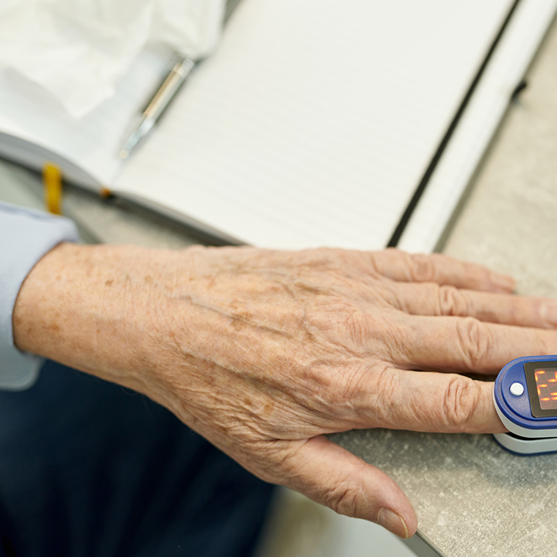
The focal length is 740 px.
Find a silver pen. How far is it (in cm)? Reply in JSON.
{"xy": [158, 104], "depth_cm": 38.7}
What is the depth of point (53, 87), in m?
0.371
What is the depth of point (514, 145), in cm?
38.3
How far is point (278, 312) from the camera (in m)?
0.327
